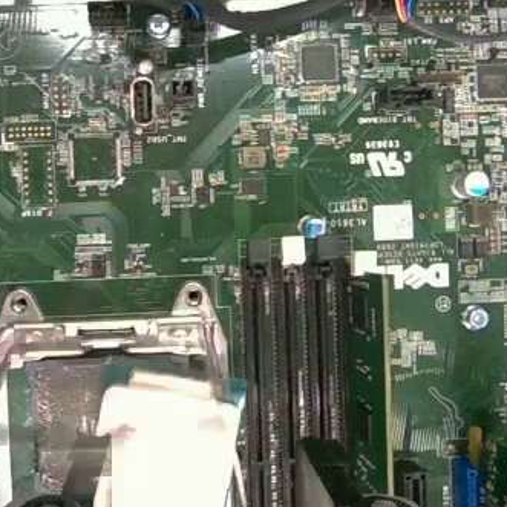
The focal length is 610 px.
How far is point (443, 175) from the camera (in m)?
0.202
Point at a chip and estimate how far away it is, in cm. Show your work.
Position in the image: (495, 77)
Opposite edges: (494, 62), (494, 100)
Size in pixels = 100 - 62 = 38 px
Real size: about 1.3 cm
Depth = focal length * real size / size in pixels = 610 * 1.3 / 38 = 20.9 cm
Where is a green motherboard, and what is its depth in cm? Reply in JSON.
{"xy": [123, 158], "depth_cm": 19.9}
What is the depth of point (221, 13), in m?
0.178
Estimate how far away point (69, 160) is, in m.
0.198
